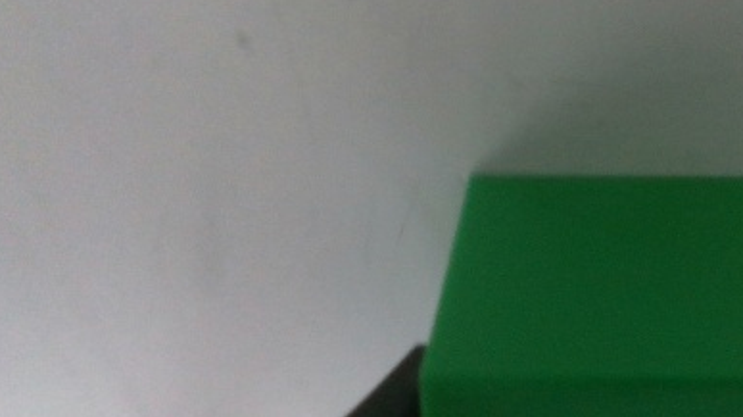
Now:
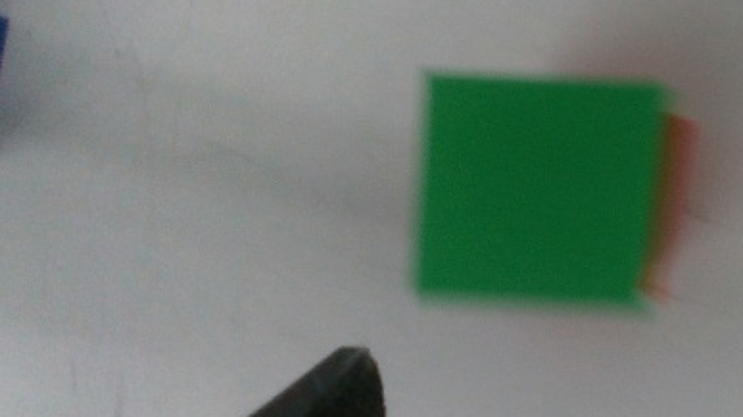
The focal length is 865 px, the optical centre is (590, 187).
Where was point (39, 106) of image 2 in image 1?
out of view
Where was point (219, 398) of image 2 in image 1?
out of view
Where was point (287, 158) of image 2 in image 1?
out of view
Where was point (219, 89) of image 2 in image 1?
out of view
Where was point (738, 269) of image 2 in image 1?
out of view
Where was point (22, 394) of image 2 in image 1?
out of view
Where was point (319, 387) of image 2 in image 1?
on the gripper
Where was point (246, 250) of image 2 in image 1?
out of view
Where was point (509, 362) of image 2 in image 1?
out of view
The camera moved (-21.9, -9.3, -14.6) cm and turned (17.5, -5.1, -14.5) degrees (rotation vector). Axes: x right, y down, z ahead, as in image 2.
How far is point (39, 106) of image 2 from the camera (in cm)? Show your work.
Match in image 1: out of view, so can't triangulate
Depth ≈ 28.4 cm
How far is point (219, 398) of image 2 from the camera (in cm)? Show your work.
Match in image 1: out of view, so can't triangulate
Depth ≈ 28.7 cm
